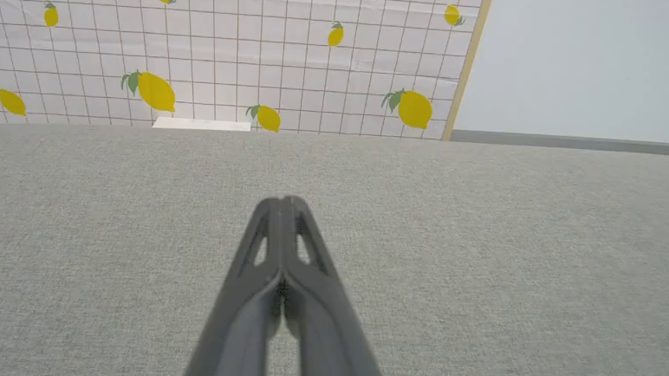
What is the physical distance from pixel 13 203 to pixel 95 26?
0.661m

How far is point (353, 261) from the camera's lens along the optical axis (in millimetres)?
293

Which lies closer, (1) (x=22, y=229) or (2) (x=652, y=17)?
(1) (x=22, y=229)

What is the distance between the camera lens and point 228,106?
3.080 feet

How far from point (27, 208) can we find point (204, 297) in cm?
17.0

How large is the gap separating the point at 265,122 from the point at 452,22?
0.444 m

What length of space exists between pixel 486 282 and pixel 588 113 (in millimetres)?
1166

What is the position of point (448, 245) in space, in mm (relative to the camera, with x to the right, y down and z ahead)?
(81, 41, 323)

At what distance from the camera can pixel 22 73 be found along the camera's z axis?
827 millimetres

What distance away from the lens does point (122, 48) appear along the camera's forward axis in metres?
0.833

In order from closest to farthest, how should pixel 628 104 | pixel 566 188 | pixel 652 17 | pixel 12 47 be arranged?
pixel 566 188 < pixel 12 47 < pixel 652 17 < pixel 628 104

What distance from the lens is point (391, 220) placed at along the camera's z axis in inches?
13.31

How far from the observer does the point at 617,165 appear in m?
0.511

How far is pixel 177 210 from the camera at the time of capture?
31.0 centimetres

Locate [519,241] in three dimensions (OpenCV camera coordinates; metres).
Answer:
(0.137, 0.040, 0.341)

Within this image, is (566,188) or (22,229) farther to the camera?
(566,188)

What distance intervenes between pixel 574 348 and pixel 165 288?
0.243 meters

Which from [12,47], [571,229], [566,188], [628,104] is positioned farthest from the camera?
[628,104]

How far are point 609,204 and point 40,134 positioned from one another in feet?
1.822

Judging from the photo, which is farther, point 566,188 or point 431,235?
point 566,188

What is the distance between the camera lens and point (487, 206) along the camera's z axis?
1.242ft

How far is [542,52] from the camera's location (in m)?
1.145

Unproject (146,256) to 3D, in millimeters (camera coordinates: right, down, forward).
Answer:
(-125, 45, 266)
